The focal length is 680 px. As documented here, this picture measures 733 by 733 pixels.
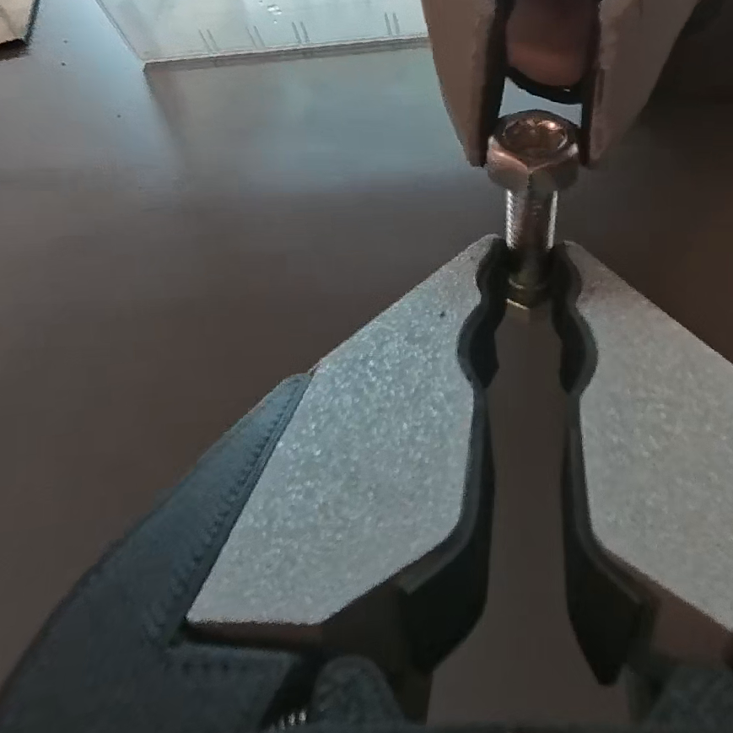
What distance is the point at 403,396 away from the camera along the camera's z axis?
0.308 ft

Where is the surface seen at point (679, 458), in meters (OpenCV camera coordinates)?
(0.038, 0.011, 0.076)

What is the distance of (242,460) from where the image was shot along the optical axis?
0.089 metres

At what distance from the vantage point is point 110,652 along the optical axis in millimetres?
72

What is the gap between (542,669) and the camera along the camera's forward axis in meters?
0.167

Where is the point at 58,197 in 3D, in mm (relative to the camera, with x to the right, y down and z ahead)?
(-124, -73, 323)

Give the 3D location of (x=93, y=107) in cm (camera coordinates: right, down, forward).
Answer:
(-12.6, -12.8, 36.3)

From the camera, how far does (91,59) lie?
39.1 centimetres

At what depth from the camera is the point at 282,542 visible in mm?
78

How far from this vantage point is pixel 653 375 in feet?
0.291

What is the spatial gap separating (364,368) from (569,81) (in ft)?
0.521

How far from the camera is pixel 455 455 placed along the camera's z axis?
83mm

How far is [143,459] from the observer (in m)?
0.234
